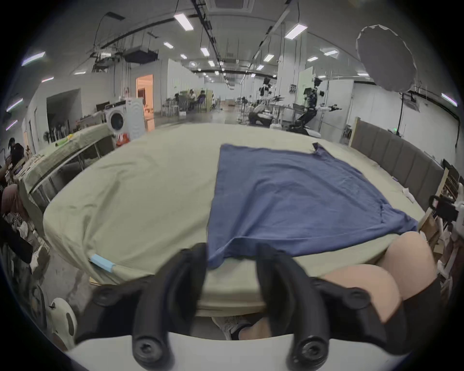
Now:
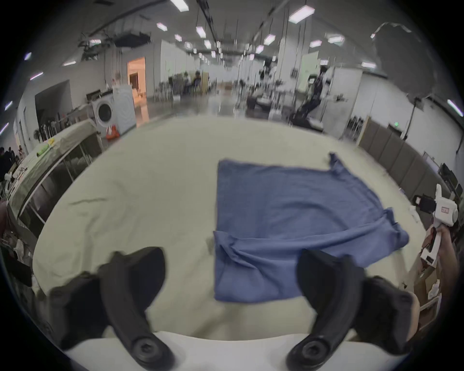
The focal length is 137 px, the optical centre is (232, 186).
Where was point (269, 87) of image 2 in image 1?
[269, 103]
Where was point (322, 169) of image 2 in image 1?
[306, 152]
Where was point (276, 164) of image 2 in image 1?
[265, 148]
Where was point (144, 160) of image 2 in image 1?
[163, 144]
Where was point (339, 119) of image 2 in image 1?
[335, 128]
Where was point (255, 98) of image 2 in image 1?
[256, 113]
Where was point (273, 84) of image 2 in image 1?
[273, 99]
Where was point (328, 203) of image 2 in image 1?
[307, 168]
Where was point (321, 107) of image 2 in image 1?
[318, 118]
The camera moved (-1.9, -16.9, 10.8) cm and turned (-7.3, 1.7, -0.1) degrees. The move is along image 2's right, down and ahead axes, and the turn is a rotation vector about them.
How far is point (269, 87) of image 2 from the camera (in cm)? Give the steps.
Match in image 1: (269, 103)
Lens distortion: too large to triangulate
Depth ≈ 322.1 cm
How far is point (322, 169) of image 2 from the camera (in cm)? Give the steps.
Match in image 1: (306, 152)
Lens distortion: too large to triangulate
Depth ≈ 48.0 cm
